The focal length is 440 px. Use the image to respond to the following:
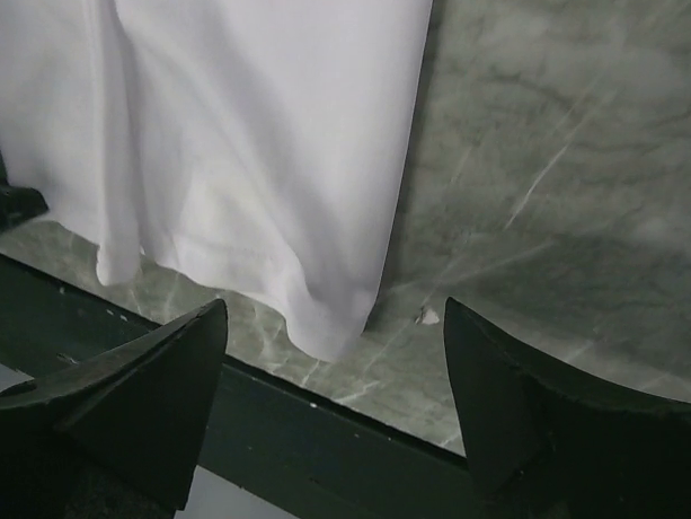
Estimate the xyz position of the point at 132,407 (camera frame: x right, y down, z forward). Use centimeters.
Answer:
(-4.1, 2.9, 8.5)

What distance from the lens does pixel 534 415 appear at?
7.4 centimetres

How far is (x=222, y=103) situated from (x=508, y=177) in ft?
0.35

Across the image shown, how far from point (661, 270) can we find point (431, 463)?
138mm

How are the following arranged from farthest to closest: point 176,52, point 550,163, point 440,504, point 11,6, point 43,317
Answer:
point 43,317 > point 440,504 > point 11,6 > point 176,52 > point 550,163

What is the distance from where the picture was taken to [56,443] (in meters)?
0.06

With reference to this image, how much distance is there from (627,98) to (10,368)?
1.536ft

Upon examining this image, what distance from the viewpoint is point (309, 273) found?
0.18 m

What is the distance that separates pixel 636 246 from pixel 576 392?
8.0 cm

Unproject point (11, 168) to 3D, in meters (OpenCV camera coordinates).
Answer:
(-0.186, -0.051, 0.246)

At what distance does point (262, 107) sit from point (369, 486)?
0.667ft

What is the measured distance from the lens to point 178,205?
0.20 meters

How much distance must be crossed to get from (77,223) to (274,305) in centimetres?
13.0

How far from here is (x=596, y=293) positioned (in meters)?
0.14

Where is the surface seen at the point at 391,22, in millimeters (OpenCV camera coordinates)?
(14, -70, 129)

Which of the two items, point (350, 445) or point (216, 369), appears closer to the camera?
point (216, 369)

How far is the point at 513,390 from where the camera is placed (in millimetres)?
85

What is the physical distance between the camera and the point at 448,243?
15.6 centimetres

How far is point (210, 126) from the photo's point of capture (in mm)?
175

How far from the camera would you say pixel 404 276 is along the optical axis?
0.17 metres

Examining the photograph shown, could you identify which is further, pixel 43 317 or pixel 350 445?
pixel 43 317

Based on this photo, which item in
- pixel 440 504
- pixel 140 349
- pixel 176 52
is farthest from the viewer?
pixel 440 504

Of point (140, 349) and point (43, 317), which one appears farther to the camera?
point (43, 317)
